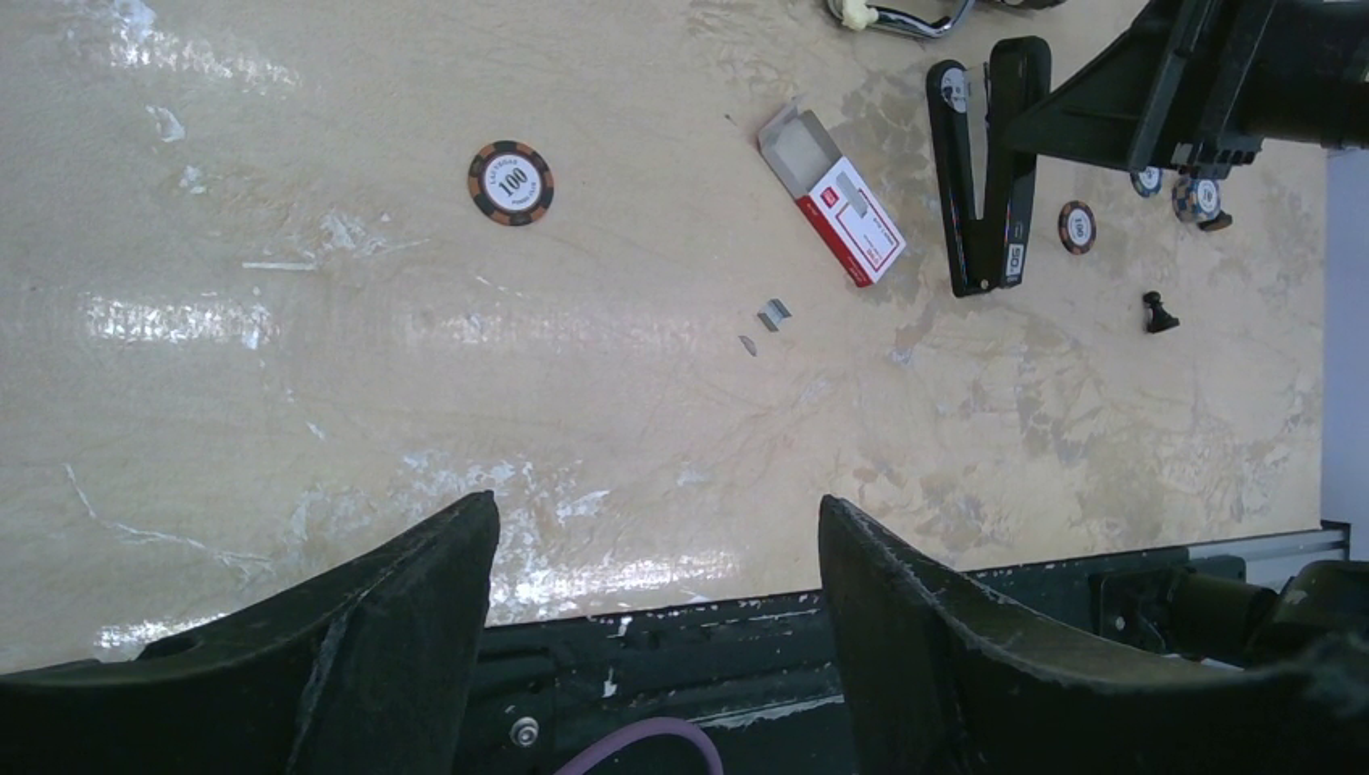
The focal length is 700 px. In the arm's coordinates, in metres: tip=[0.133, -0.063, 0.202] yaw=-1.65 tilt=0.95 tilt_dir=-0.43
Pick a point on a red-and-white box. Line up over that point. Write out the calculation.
Red-and-white box: at (824, 184)
Where the gripper would land: (492, 454)
Gap right in the image ≈ 0.178 m
Gap up in the image ≈ 0.149 m
Image right, in the arm's axes = (cos(yaw), sin(yaw)) = (cos(-1.65), sin(-1.65)) = (-0.079, -0.997)
Image up, in the arm's axes = (-sin(yaw), cos(yaw)) = (0.997, -0.079)
Move = gap right × image right + gap up × image up = 0.178 × (-0.079, -0.997) + 0.149 × (0.997, -0.079) = (0.134, -0.189) m
Target = tip + move = (0.133, -0.063) + (0.134, -0.189) = (0.267, -0.252) m
Length of the move = √(0.134² + (-0.189)²) = 0.232 m
Lined up before the move (within 0.02 m)? 0.232 ≥ 0.02, so no
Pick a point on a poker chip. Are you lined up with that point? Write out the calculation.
Poker chip: at (510, 181)
Where the gripper would land: (492, 454)
Gap right in the image ≈ 0.006 m
Gap up in the image ≈ 0.128 m
Image right, in the arm's axes = (cos(yaw), sin(yaw)) = (cos(-1.65), sin(-1.65)) = (-0.079, -0.997)
Image up, in the arm's axes = (-sin(yaw), cos(yaw)) = (0.997, -0.079)
Move = gap right × image right + gap up × image up = 0.006 × (-0.079, -0.997) + 0.128 × (0.997, -0.079) = (0.127, -0.016) m
Target = tip + move = (0.133, -0.063) + (0.127, -0.016) = (0.260, -0.079) m
Length of the move = √(0.127² + (-0.016)²) = 0.128 m
Lined up (within 0.02 m)? 0.128 ≥ 0.02, so no
